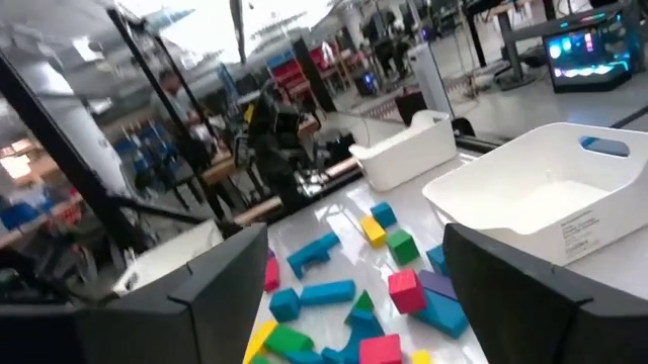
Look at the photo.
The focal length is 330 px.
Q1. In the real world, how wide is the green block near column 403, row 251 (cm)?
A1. It's about 3.1 centimeters across.

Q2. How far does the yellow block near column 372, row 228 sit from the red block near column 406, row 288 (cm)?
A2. It's about 19.1 centimeters.

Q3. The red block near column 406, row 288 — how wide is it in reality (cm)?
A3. I'd estimate 3.3 centimeters.

